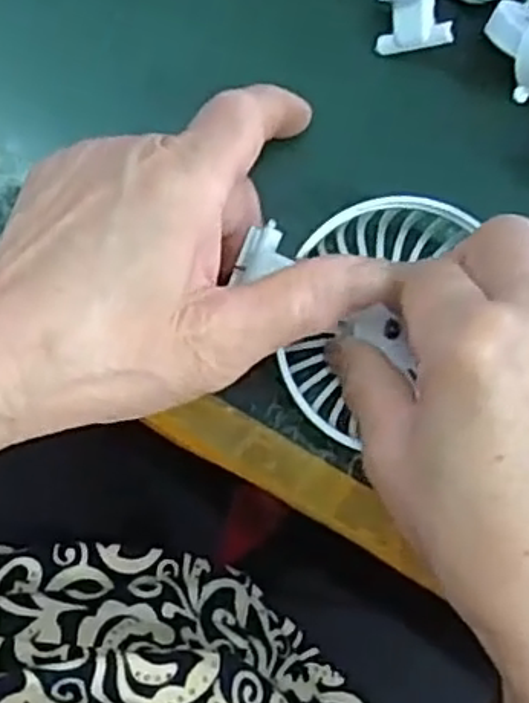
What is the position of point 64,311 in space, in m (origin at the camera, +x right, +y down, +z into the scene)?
(-0.055, -0.011, 0.245)

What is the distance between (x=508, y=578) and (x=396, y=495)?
0.041 m

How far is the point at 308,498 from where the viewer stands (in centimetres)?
33.1

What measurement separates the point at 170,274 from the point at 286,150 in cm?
11.0

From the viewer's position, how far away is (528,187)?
33.4 cm

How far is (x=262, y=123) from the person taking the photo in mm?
284

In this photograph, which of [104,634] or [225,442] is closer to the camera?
[225,442]

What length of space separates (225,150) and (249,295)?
44 mm

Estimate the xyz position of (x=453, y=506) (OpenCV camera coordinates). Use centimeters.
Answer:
(5.3, 4.4, 24.5)

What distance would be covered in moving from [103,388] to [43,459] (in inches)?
9.23

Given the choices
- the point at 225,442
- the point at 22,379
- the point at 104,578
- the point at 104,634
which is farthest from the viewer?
the point at 104,578

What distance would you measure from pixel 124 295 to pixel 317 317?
0.059 metres

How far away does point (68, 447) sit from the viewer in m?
0.477

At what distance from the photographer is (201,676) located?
349mm

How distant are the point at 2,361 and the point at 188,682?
6.71 inches

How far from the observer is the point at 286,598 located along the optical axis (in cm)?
54.0

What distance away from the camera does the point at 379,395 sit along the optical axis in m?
0.284

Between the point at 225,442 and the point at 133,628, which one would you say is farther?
the point at 133,628

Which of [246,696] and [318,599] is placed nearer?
[246,696]

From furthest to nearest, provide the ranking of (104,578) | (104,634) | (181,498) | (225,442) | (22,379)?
(181,498) > (104,578) > (104,634) > (225,442) > (22,379)

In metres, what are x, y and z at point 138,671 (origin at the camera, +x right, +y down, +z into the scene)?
(-0.049, 0.124, 0.337)

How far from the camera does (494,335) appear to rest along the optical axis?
24.0cm

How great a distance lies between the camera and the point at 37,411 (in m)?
0.249
